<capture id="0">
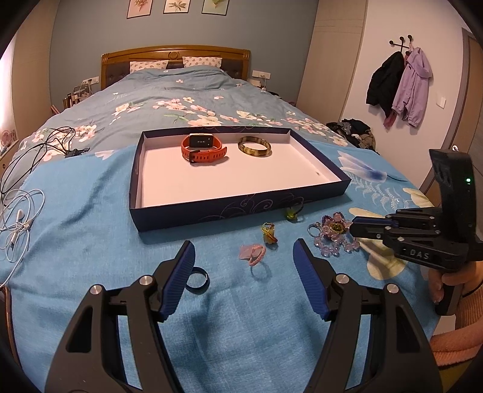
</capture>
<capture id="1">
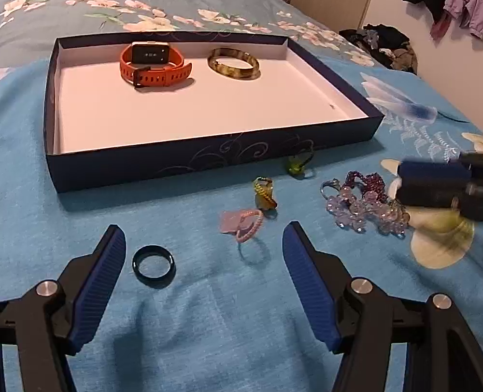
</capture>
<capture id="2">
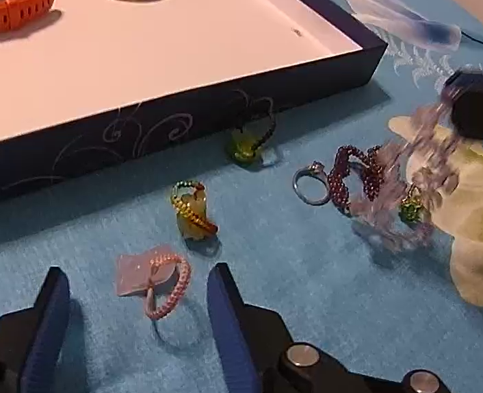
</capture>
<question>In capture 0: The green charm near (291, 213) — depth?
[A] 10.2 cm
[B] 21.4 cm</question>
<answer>B</answer>
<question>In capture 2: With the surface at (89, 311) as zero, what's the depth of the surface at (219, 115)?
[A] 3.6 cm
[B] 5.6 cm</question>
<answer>B</answer>
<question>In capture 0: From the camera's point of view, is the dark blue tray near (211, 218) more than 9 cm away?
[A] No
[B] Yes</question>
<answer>B</answer>
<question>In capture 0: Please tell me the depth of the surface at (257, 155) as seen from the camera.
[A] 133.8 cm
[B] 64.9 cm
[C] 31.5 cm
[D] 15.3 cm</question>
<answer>C</answer>
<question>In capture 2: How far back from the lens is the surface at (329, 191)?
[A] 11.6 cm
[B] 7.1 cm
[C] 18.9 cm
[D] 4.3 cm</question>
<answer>C</answer>
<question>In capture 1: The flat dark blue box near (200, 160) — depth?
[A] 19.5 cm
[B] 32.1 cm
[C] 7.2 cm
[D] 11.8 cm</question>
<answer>A</answer>
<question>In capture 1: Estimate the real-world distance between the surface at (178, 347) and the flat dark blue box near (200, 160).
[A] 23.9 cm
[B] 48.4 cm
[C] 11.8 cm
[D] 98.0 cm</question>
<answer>C</answer>
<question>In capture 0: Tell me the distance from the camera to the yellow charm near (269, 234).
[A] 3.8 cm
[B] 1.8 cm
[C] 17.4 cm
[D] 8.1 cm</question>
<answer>C</answer>
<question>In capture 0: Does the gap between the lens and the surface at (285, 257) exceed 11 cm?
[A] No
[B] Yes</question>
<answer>B</answer>
